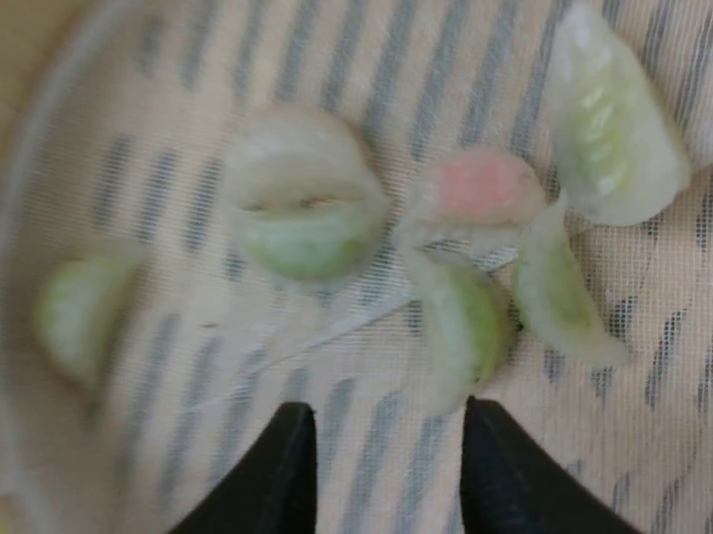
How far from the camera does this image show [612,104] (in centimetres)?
17.2

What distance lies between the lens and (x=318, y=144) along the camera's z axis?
0.19m

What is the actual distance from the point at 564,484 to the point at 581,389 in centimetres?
10.9

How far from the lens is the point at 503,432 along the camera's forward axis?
0.10 m

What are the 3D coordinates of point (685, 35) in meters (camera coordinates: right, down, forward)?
(0.086, -0.061, 0.177)

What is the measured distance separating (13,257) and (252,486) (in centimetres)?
12.7

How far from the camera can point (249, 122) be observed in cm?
19.6

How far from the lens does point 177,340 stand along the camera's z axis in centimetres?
19.8

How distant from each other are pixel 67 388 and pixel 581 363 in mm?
145

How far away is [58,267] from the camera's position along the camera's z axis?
0.623ft

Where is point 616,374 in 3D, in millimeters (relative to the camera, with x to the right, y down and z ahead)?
(72, 30, 185)

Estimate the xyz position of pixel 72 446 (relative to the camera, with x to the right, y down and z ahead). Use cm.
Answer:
(-8.0, 5.1, 19.1)

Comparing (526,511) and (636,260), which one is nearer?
(526,511)

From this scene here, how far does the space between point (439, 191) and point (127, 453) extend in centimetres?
11.7

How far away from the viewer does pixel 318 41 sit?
201 millimetres

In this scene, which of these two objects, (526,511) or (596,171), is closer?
(526,511)

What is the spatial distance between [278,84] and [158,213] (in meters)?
0.05

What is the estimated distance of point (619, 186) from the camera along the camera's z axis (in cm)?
16.9

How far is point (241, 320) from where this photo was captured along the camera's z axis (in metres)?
0.20

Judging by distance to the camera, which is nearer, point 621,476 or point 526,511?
point 526,511

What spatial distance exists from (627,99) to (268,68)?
0.10 metres
